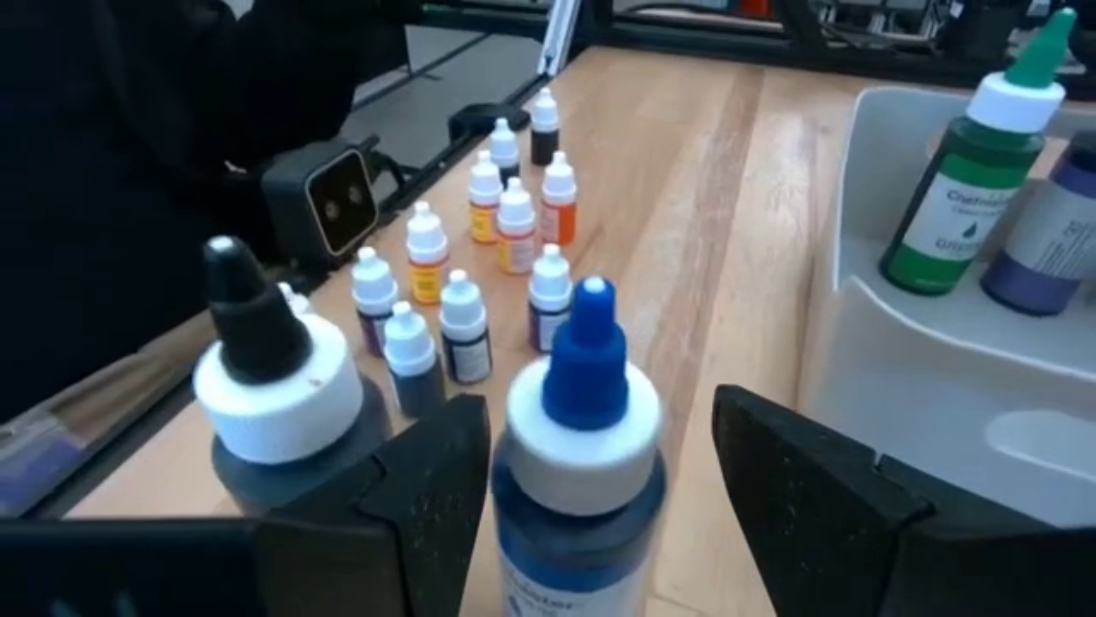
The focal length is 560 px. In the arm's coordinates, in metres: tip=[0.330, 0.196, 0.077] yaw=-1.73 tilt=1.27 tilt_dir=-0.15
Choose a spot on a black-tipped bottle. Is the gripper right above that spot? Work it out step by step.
Black-tipped bottle: at (274, 398)
Where the gripper would land: (593, 603)
Gap right in the picture ≈ -0.058 m
Gap up in the picture ≈ -0.008 m, ignoring height (the point only appears above the landing spot because of the viewpoint)
Picture right, in the arm's axes = (cos(yaw), sin(yaw)) = (cos(-1.73), sin(-1.73)) = (-0.159, -0.987)
Picture up, in the arm's axes = (-sin(yaw), cos(yaw)) = (0.987, -0.159)
Move = gap right × picture right + gap up × picture up = -0.058 × (-0.159, -0.987) + (-0.008) × (0.987, -0.159) = (0.001, 0.059) m
Target = tip + move = (0.330, 0.196) + (0.001, 0.059) = (0.331, 0.255) m
Distance to move = √(0.001² + 0.059²) = 0.059 m
Lined up (within 0.02 m)? 0.059 ≥ 0.02, so no
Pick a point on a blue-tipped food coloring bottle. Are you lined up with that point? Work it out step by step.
Blue-tipped food coloring bottle: at (583, 427)
Where the gripper would land: (593, 603)
Gap right in the picture ≈ -0.005 m
Gap up in the picture ≈ -0.016 m, ignoring height (the point only appears above the landing spot because of the viewpoint)
Picture right, in the arm's axes = (cos(yaw), sin(yaw)) = (cos(-1.73), sin(-1.73)) = (-0.159, -0.987)
Picture up, in the arm's axes = (-sin(yaw), cos(yaw)) = (0.987, -0.159)
Move = gap right × picture right + gap up × picture up = -0.005 × (-0.159, -0.987) + (-0.016) × (0.987, -0.159) = (-0.015, 0.007) m
Target = tip + move = (0.330, 0.196) + (-0.015, 0.007) = (0.315, 0.203) m
Distance to move = √((-0.015)² + 0.007²) = 0.017 m
Lined up (within 0.02 m)? 0.017 < 0.02, so yes
